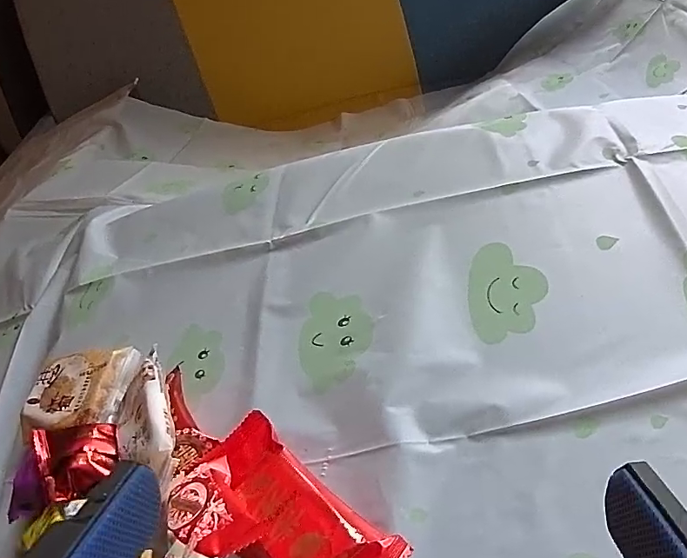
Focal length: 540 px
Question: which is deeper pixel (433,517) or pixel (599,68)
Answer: pixel (599,68)

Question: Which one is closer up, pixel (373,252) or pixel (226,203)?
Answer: pixel (373,252)

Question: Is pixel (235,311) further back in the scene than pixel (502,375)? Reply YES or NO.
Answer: YES

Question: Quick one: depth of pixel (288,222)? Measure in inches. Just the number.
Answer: 14.8

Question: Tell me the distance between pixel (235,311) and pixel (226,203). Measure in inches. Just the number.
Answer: 4.8

